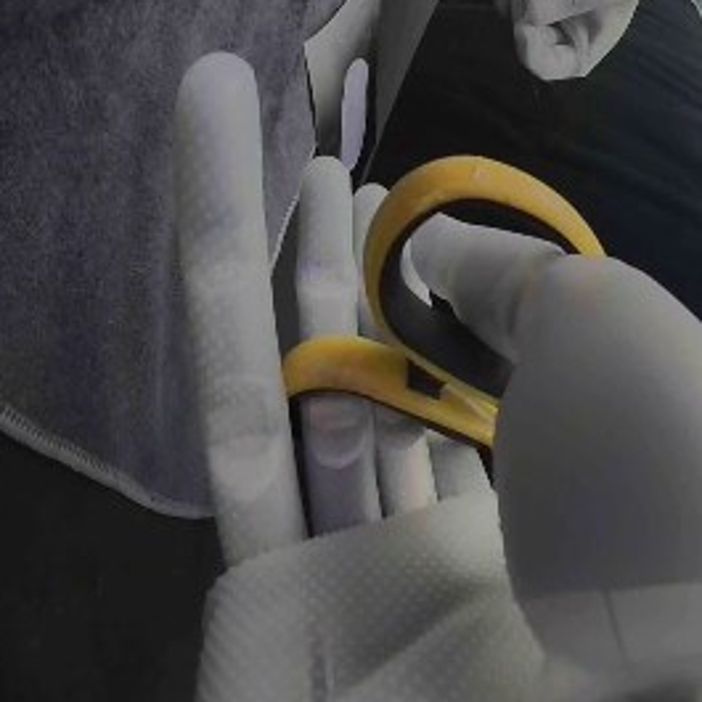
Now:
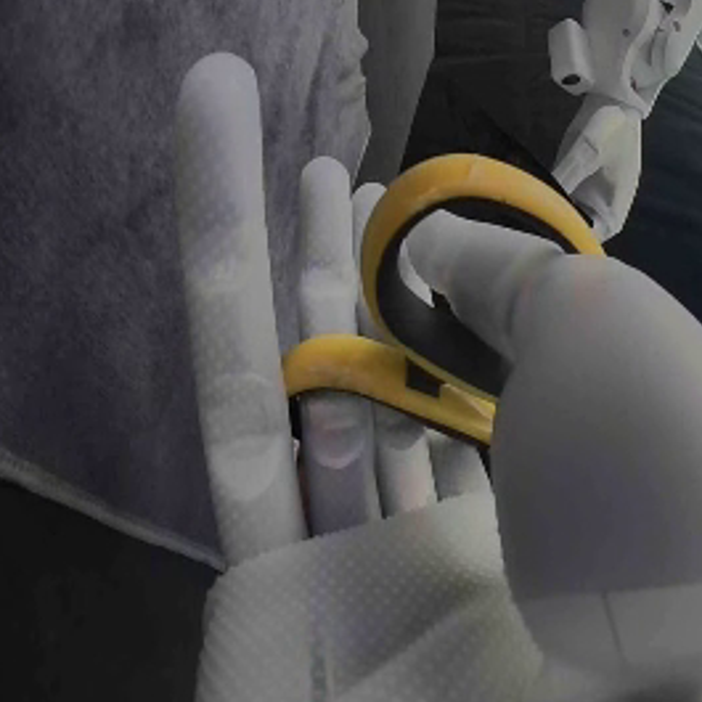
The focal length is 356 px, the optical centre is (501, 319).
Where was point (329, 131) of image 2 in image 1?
[324, 12]
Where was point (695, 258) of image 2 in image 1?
[688, 246]
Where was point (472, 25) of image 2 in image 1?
out of view
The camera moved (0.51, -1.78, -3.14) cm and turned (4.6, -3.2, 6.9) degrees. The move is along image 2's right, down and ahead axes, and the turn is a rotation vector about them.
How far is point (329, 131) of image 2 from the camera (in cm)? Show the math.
Match in image 1: (324, 12)
Lens distortion: too large to triangulate
Depth by eye: about 23.2 cm
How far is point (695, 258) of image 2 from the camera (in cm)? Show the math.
Match in image 1: (688, 246)
Lens distortion: too large to triangulate
Depth by eye: about 107.0 cm
